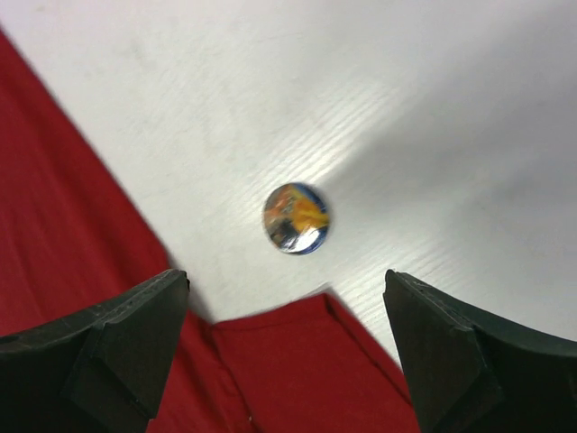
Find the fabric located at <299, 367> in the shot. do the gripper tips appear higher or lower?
higher
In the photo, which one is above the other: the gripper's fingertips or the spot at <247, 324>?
the gripper's fingertips
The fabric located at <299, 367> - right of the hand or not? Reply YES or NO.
YES
